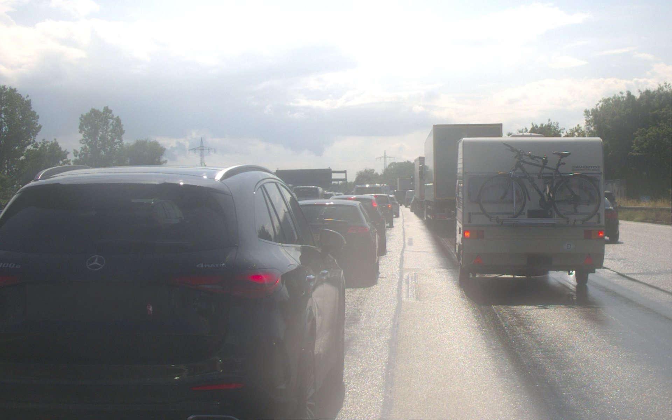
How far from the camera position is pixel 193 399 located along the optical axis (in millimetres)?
5315

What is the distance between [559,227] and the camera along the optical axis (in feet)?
58.3

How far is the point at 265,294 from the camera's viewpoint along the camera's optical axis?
5.64 metres

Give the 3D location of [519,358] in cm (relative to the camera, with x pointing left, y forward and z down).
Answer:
(-278, 1787, 226)

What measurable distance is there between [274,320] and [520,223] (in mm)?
12381

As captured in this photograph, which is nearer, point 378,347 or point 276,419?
point 276,419

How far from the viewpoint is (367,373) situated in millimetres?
10085

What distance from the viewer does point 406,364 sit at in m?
10.5

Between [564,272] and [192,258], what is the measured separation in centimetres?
1353

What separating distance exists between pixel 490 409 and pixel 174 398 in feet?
12.4

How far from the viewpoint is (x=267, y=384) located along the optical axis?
5361 millimetres

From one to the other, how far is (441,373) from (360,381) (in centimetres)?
82

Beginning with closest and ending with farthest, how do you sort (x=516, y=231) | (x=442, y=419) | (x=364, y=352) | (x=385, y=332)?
(x=442, y=419)
(x=364, y=352)
(x=385, y=332)
(x=516, y=231)

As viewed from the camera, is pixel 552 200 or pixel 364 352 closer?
pixel 364 352

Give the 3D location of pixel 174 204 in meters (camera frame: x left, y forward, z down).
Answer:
(0.73, 5.52, 0.00)

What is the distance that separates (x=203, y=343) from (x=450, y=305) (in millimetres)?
10985

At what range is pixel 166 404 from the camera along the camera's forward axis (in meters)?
5.36

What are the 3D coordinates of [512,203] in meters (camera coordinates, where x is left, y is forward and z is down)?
(-2.66, 17.86, -0.03)

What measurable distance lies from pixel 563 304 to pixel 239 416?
13.1 m

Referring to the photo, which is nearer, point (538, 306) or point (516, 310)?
point (538, 306)

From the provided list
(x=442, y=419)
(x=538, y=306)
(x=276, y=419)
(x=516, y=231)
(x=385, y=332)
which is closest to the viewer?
(x=276, y=419)

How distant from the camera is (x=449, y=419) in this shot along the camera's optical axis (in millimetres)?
8140

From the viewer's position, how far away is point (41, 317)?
558 centimetres
